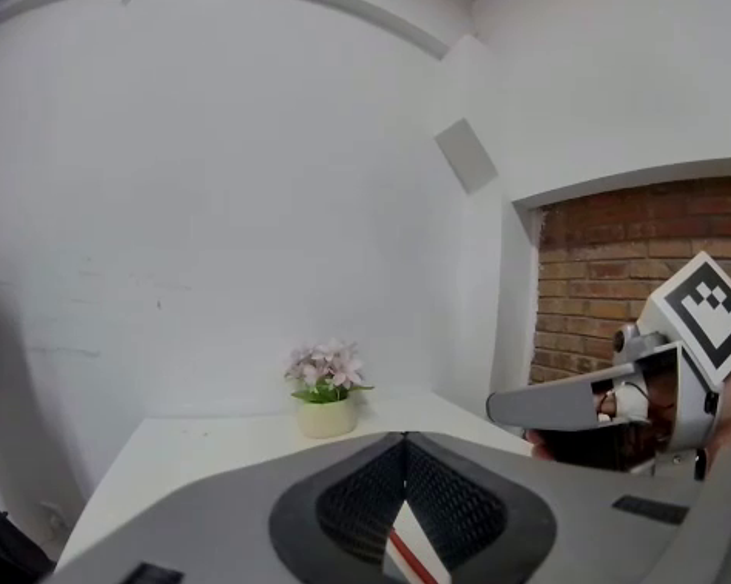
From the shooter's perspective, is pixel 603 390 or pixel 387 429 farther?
pixel 387 429

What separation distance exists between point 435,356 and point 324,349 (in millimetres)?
407

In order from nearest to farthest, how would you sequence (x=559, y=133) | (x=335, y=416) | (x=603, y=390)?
(x=603, y=390)
(x=335, y=416)
(x=559, y=133)

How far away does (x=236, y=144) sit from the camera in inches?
20.77

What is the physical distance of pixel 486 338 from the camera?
0.667m

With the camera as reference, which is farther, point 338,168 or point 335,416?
point 338,168

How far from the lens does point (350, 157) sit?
64.1 centimetres

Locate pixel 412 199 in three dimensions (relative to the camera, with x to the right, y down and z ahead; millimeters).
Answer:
(144, -300, 715)

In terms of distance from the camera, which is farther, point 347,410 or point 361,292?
point 361,292

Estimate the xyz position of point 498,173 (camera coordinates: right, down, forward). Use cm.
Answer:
(43.1, -41.1, 66.2)

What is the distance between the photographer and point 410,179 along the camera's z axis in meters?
0.716

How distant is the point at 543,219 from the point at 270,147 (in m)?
0.918

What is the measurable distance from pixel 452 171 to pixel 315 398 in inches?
33.85

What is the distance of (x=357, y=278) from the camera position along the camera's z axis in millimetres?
642

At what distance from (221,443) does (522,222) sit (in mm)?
1059

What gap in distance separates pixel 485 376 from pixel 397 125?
888 mm

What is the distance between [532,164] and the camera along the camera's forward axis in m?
0.602

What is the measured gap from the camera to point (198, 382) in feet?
1.583

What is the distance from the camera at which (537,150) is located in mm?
584

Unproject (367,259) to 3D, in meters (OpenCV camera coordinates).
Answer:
(0.006, -0.091, 0.655)

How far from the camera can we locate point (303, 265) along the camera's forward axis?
1.934 ft

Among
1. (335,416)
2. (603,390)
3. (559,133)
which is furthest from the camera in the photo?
(559,133)

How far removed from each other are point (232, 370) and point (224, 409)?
0.101 metres
